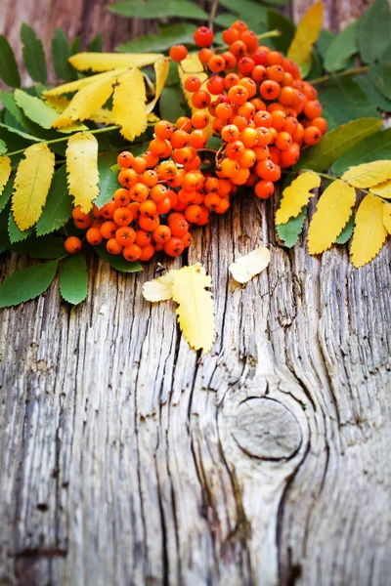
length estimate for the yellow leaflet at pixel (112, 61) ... 1.8 inches
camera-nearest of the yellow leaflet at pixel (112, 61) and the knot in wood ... The knot in wood
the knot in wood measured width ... 1.2 inches
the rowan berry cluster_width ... 3.1 inches
